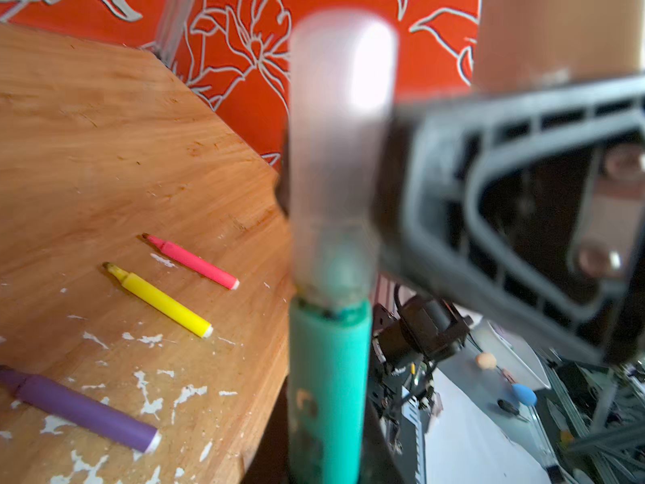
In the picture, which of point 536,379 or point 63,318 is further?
point 536,379

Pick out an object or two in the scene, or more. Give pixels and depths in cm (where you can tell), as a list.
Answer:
- green pen [327,376]
- purple pen [73,408]: 19.2 cm
- yellow pen [161,301]: 27.5 cm
- clear cap [337,147]

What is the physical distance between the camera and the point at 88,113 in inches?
14.76

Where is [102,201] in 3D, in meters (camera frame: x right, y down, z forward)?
(-0.257, -0.044, 0.310)

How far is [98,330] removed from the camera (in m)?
0.237

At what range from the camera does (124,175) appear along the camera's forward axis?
1.156 feet

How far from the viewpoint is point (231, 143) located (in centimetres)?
58.4

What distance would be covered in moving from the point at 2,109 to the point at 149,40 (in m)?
0.439

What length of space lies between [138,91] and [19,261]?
0.379 m

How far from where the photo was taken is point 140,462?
8.13 inches

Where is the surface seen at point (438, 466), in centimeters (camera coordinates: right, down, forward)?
(16.3, 29.6, 39.8)

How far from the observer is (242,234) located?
431 millimetres

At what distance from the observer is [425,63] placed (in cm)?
54.9

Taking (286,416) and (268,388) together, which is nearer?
(286,416)

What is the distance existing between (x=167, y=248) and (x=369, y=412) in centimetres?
31.0

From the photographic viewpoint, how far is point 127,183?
34.6 centimetres

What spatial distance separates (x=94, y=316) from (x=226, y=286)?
0.435ft

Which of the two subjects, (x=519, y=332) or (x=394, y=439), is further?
(x=394, y=439)
